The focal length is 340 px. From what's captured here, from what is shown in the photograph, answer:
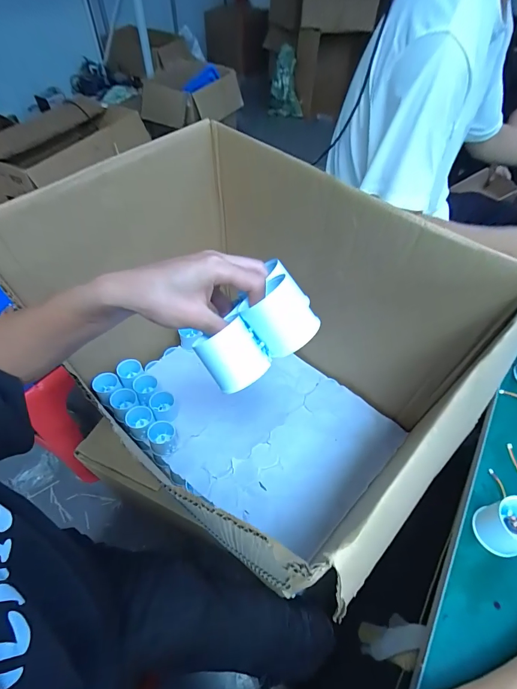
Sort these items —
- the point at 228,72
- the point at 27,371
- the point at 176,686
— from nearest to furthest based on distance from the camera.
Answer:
1. the point at 27,371
2. the point at 176,686
3. the point at 228,72

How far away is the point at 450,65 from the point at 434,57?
2.9 cm

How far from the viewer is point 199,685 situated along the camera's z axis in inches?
28.52

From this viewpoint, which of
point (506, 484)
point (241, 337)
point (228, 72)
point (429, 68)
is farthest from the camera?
point (228, 72)

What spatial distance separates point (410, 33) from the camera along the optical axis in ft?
2.114

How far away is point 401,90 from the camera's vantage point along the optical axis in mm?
648

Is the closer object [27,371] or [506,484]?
[27,371]

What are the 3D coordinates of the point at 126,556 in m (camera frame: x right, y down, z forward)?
(-0.218, 0.355, 0.504)

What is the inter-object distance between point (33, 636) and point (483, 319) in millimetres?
600

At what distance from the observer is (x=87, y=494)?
1.035 metres

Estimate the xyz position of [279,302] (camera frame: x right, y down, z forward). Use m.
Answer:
(0.016, -0.028, 0.281)

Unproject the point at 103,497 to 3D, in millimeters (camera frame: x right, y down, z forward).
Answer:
(-510, 517, 1038)

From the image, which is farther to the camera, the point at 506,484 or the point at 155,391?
the point at 155,391

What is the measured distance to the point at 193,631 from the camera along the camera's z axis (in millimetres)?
432

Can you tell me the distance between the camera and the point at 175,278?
299 millimetres

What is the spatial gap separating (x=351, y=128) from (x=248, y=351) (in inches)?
28.74

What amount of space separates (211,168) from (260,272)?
1.190ft

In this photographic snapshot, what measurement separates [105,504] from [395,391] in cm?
96.1

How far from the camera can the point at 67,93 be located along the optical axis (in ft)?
7.386

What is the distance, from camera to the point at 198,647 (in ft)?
1.425

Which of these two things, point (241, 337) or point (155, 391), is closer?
point (241, 337)

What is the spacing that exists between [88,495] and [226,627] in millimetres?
789

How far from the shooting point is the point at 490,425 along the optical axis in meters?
0.459
